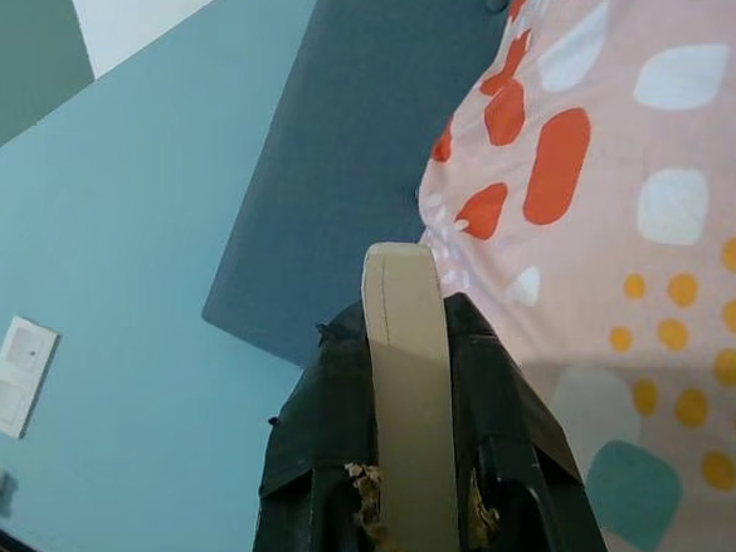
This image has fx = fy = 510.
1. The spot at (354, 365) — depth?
7.6 cm.
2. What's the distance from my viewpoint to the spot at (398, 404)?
7.8 cm.
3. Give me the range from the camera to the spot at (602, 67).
30.5 cm.
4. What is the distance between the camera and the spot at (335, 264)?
56.5 cm.
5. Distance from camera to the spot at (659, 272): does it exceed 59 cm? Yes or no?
No.
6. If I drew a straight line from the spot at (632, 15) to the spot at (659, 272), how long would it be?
15.8 cm.
